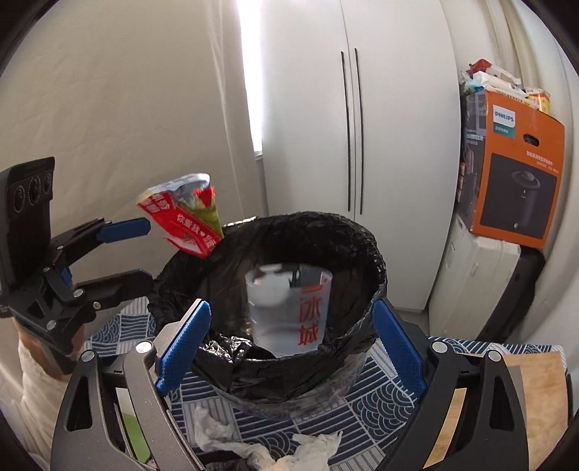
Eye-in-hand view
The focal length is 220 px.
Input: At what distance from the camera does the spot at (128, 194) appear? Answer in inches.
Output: About 15.7 in.
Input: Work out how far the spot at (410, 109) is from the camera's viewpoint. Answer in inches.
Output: Approximately 28.3 in.
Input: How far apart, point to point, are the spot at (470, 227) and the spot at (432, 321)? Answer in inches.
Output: 25.2 in or so.
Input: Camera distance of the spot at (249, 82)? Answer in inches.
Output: Roughly 37.0 in.
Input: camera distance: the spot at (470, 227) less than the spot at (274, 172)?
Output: yes
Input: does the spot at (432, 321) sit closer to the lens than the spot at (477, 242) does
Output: no
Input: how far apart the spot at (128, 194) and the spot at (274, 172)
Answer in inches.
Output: Looks like 33.4 in.
